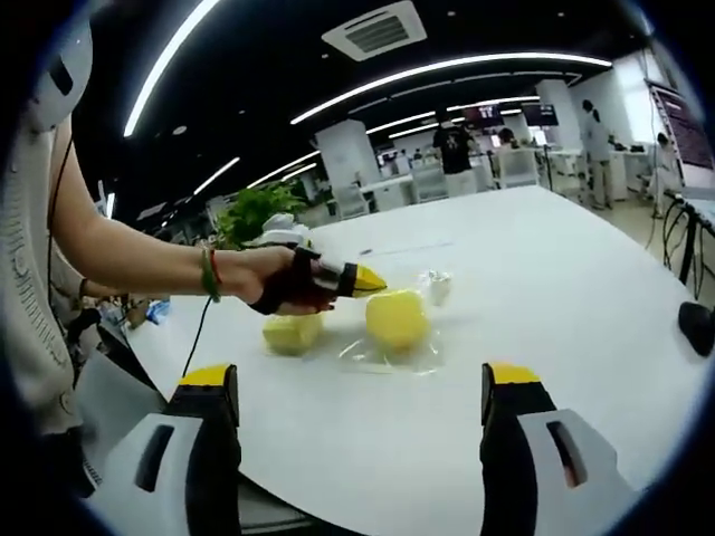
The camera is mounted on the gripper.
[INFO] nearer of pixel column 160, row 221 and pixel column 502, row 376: pixel column 502, row 376
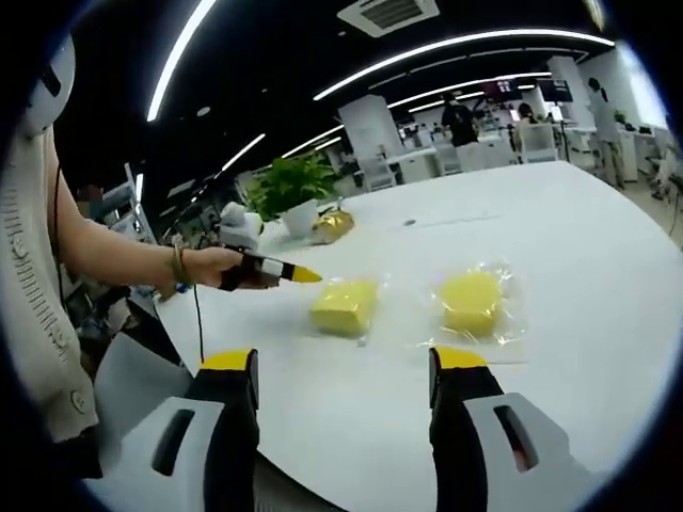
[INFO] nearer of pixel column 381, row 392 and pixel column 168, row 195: pixel column 381, row 392
